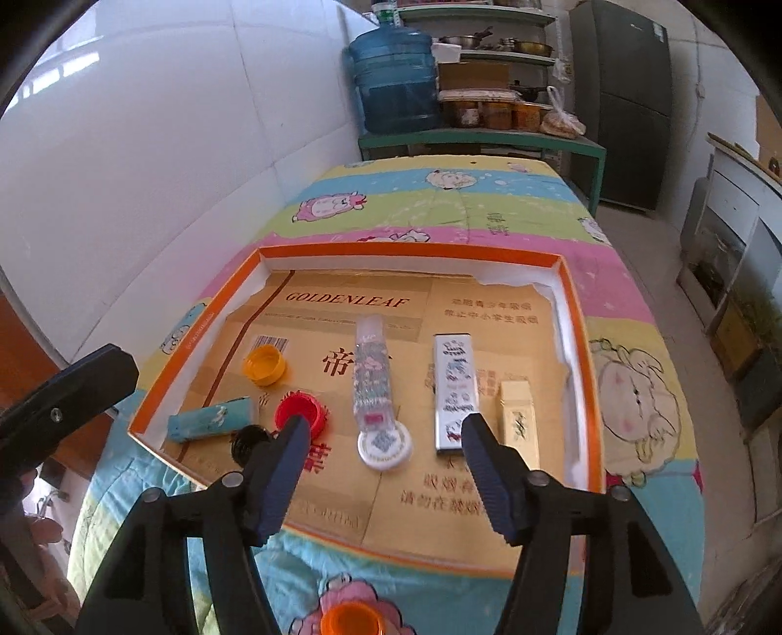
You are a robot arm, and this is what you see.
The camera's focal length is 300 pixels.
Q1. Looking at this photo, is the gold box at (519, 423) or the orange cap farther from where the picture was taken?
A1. The orange cap.

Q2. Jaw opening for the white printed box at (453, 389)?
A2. 26 mm.

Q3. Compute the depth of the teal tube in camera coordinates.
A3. 181 mm.

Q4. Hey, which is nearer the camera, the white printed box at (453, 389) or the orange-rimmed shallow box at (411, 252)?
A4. The white printed box.

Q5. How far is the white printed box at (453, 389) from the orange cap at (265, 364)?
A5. 137 mm.

